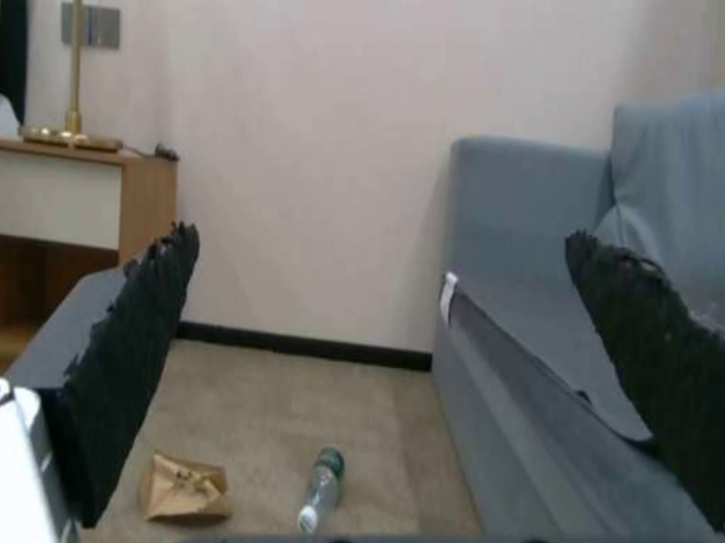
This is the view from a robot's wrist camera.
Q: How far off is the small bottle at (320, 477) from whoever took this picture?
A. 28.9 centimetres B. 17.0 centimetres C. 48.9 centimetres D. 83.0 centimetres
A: D
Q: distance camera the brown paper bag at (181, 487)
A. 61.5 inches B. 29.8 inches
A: B
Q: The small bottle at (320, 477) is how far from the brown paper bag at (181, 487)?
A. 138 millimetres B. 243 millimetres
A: B
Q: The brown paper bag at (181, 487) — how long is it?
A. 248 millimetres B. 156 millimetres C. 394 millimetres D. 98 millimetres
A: B
